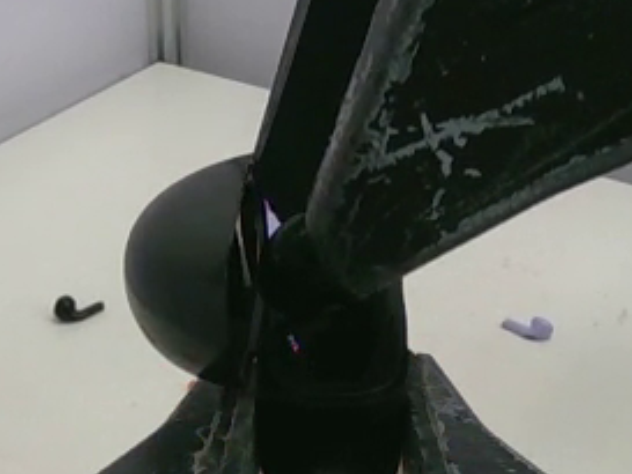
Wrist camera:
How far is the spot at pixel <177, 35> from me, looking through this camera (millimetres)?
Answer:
996
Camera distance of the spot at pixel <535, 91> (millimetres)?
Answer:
106
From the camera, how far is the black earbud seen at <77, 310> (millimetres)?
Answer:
598
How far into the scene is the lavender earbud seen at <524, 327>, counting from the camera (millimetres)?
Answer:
606
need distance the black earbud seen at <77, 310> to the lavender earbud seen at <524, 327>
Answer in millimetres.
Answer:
297
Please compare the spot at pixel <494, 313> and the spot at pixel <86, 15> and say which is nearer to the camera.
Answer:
spot at pixel <494, 313>
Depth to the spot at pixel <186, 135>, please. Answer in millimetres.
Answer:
828
